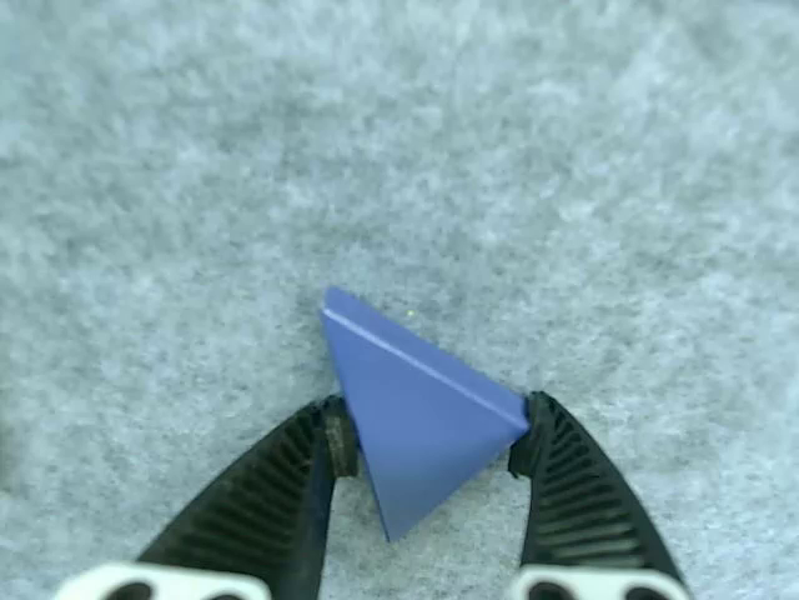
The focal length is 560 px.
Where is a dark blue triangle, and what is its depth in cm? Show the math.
Pixel: (431, 418)
Endpoints: (353, 416), (484, 376)
Apparent span = √((484 - 353)² + (416 - 376)²) = 137 px
Physical span ≈ 2.6 cm
Distance = focal length × physical span / apparent span = 560 × 2.6 / 137 = 10.6 cm
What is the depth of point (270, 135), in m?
0.09
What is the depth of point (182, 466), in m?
0.13
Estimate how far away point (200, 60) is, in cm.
8.1
